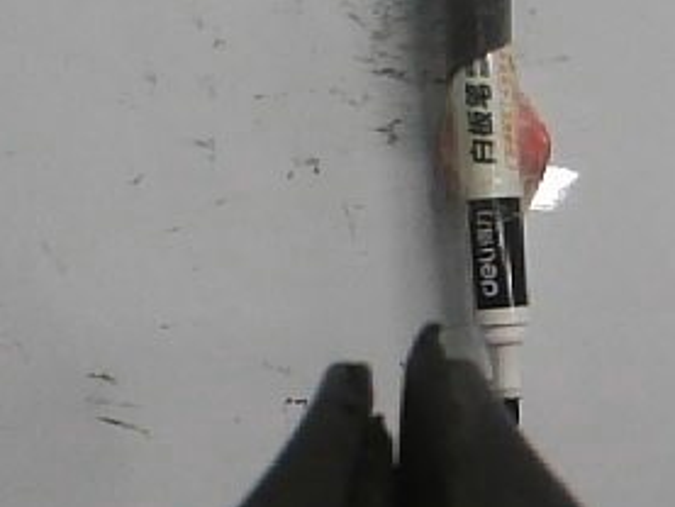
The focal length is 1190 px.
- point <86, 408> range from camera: 330 millimetres.
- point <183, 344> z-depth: 329 millimetres.
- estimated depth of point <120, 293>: 330 millimetres.
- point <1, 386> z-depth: 331 millimetres.
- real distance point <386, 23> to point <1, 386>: 143 millimetres.
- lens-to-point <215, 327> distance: 329 millimetres.
